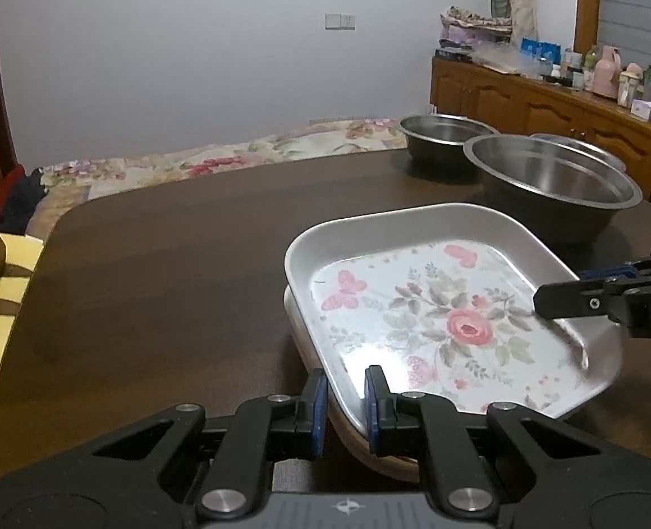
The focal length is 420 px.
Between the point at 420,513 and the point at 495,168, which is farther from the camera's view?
the point at 495,168

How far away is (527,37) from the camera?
177.8 cm

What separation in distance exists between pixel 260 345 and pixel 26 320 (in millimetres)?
187

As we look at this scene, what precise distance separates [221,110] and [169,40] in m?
0.471

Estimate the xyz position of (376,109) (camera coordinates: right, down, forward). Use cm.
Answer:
(28.3, -89.2, 227.9)

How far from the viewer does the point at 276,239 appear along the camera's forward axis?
33.1 cm

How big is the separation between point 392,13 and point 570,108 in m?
1.160

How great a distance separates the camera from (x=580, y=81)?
149.8cm

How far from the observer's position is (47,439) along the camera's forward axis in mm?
174

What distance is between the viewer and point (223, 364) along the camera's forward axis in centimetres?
22.4

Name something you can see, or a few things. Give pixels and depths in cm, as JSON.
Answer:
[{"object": "dark wooden worktop", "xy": [168, 251], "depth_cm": 31.9}]

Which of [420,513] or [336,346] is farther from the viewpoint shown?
[336,346]

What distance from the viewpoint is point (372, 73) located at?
215.1 cm

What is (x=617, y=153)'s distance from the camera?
1.179m

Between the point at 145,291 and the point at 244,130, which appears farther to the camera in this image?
the point at 244,130

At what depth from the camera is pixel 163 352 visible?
229mm

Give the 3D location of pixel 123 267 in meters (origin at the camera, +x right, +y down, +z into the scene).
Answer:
(-0.159, 0.001, 0.302)

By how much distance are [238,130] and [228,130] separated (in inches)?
2.25
